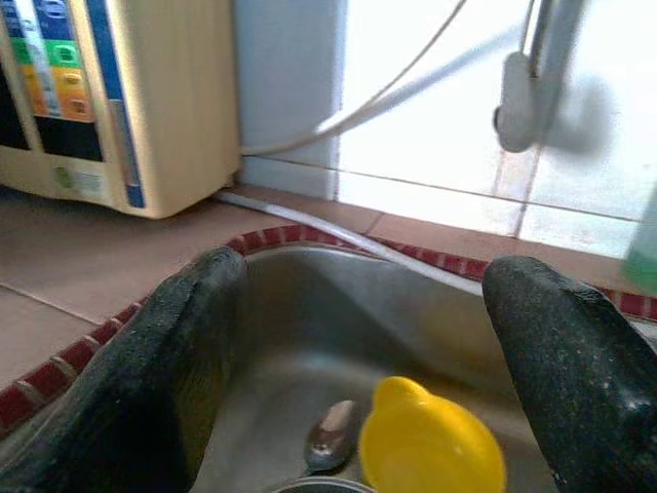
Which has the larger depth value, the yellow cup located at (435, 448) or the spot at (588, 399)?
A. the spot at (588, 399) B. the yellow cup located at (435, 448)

B. the yellow cup located at (435, 448)

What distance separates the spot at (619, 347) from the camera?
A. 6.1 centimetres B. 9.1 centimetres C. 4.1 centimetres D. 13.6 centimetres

A. 6.1 centimetres

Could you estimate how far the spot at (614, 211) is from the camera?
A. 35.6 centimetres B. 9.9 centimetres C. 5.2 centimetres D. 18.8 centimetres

A. 35.6 centimetres

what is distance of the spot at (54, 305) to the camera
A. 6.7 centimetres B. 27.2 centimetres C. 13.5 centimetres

B. 27.2 centimetres

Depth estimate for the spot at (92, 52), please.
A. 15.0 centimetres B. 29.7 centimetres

B. 29.7 centimetres

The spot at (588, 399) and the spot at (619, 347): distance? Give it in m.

0.009 metres

